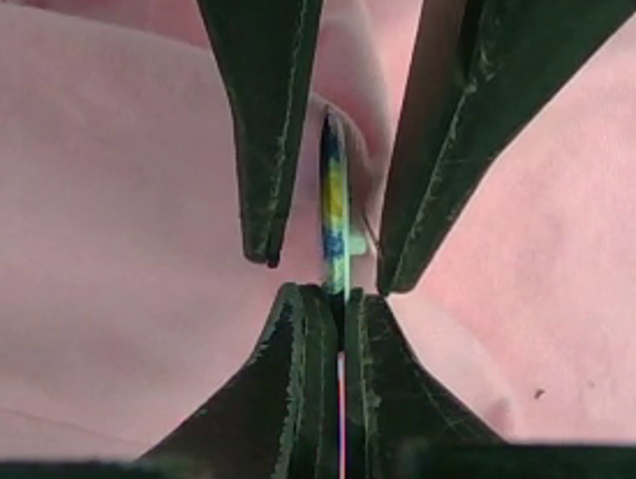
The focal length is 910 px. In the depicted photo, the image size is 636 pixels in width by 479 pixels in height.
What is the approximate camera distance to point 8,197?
0.211 meters

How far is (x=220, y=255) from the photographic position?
0.223 metres

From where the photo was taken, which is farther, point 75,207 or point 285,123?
point 75,207

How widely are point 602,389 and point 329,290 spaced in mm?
132

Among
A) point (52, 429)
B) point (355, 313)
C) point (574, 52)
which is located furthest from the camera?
point (52, 429)

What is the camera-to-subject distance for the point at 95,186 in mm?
216

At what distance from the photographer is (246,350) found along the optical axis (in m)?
0.224

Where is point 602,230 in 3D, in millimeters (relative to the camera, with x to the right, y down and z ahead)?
(79, -3, 249)

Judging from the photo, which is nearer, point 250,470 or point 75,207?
point 250,470

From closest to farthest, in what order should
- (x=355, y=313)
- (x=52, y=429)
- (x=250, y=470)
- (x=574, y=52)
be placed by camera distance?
(x=250, y=470)
(x=574, y=52)
(x=355, y=313)
(x=52, y=429)

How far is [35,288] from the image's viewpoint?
212 mm

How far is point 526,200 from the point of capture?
0.244 metres

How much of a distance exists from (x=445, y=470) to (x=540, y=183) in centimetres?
21.9

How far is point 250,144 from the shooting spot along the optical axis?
12.8cm

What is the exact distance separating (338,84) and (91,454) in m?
0.104

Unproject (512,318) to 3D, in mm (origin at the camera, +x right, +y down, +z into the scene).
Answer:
(52, 21, 242)

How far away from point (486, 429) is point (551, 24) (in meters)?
0.046

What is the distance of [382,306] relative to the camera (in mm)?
136

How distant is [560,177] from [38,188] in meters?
0.136

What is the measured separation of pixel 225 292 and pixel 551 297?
88 millimetres

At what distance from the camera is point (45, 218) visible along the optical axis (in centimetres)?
21.3

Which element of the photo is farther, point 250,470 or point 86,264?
point 86,264

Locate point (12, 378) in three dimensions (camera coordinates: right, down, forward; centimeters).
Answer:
(-6.9, 3.1, 21.0)
